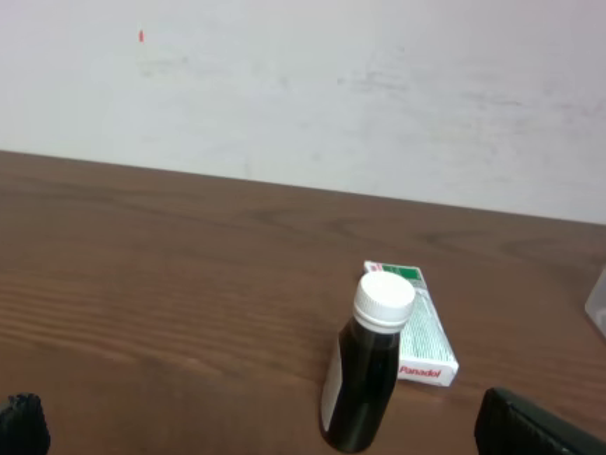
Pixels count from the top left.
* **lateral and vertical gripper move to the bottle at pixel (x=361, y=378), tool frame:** Right: 6.1 cm and down: 10.0 cm.
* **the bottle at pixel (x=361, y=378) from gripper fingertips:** 17.0 cm.
